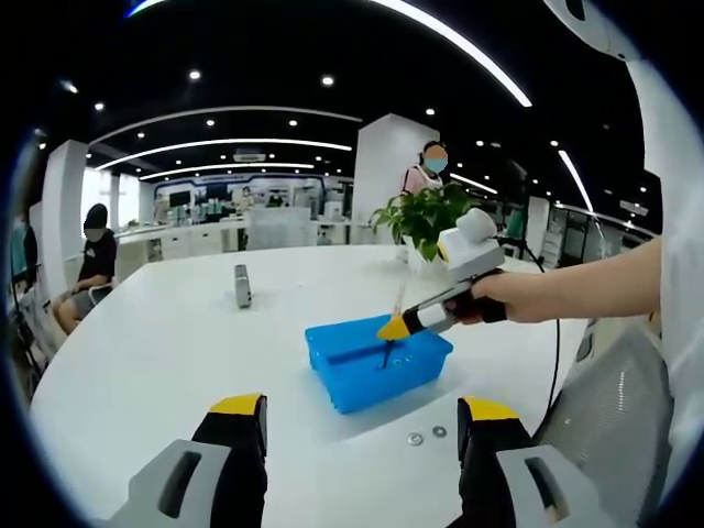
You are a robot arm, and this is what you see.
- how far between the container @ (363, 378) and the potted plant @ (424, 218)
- 595 mm
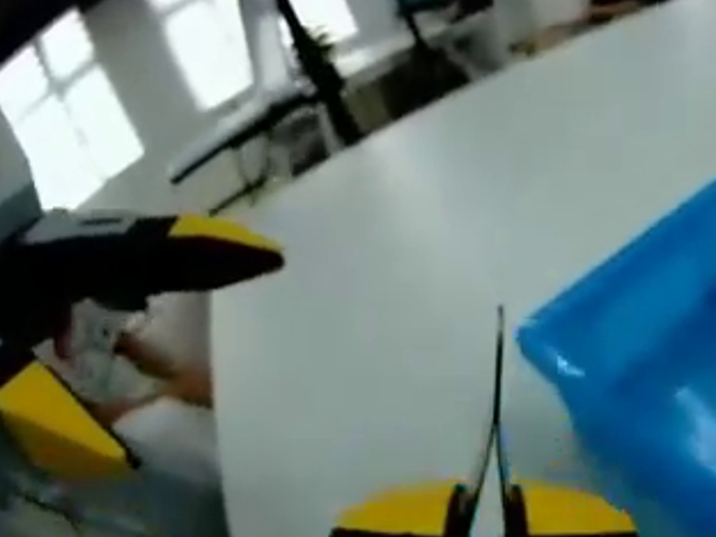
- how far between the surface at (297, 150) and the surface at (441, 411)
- 2153 mm
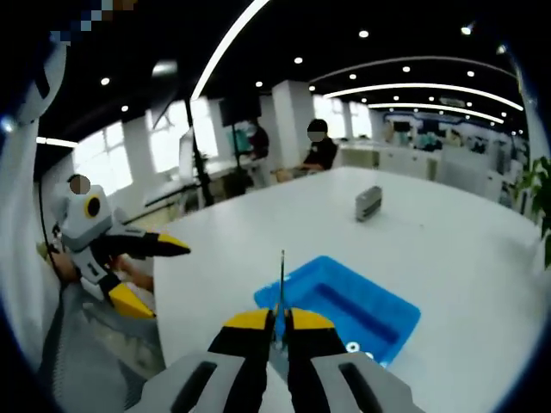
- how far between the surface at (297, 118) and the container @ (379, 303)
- 3821 mm
